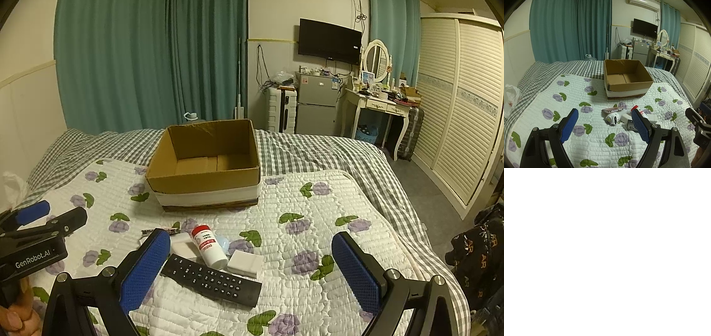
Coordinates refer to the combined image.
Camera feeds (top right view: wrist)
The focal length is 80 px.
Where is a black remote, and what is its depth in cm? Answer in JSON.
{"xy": [631, 125], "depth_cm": 24.5}
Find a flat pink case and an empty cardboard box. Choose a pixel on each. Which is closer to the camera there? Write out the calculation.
Flat pink case: at (612, 110), depth ≈ 30.0 cm
Empty cardboard box: at (627, 77), depth ≈ 48.6 cm
Comparison: 30.0 < 48.6
Closer to the camera: flat pink case
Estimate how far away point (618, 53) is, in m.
1.941
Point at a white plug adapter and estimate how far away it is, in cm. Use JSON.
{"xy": [612, 118], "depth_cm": 26.3}
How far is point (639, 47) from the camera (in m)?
1.570
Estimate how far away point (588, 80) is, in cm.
45.7
